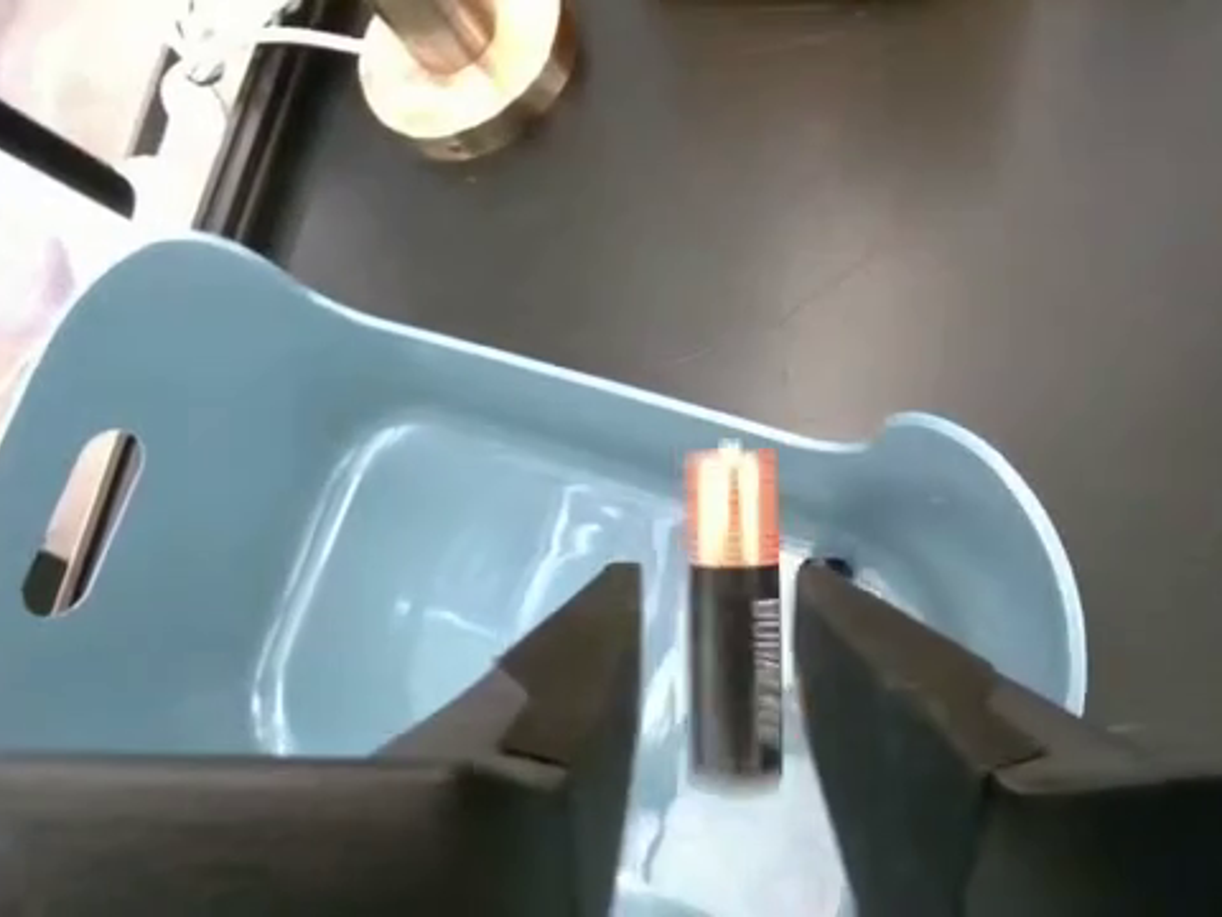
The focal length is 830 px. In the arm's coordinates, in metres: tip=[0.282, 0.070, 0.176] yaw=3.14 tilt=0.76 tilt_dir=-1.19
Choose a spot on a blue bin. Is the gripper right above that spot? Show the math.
Blue bin: at (408, 561)
Spot straight below the gripper: (720, 611)
Offset right in the image: about -0.173 m
Offset up in the image: about 0.059 m
Image right, in the arm's axes = (cos(yaw), sin(yaw)) = (cos(3.14), sin(3.14)) = (-1.000, 0.002)
Image up, in the arm's axes = (-sin(yaw), cos(yaw)) = (-0.002, -1.000)
Move = offset right * image right + offset up * image up = -0.173 * (-1.000, 0.002) + 0.059 * (-0.002, -1.000) = (0.173, -0.059) m
New position = tip + move = (0.282, 0.070) + (0.173, -0.059) = (0.455, 0.011) m
Length of the move = sqrt(0.173^2 + (-0.059)^2) = 0.183 m
Lined up (within 0.02 m)? 0.183 >= 0.02, so no
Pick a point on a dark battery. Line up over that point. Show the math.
Dark battery: at (731, 668)
Spot straight below the gripper: (720, 611)
Offset right in the image: about 0.002 m
Offset up in the image: about -0.008 m
Image right, in the arm's axes = (cos(yaw), sin(yaw)) = (cos(3.14), sin(3.14)) = (-1.000, 0.002)
Image up, in the arm's axes = (-sin(yaw), cos(yaw)) = (-0.002, -1.000)
Move = offset right * image right + offset up * image up = 0.002 * (-1.000, 0.002) + (-0.008) * (-0.002, -1.000) = (-0.002, 0.008) m
New position = tip + move = (0.282, 0.070) + (-0.002, 0.008) = (0.280, 0.078) m
Length of the move = sqrt((-0.002)^2 + 0.008^2) = 0.008 m
Lined up before moving (within 0.02 m)? 0.008 < 0.02, so yes
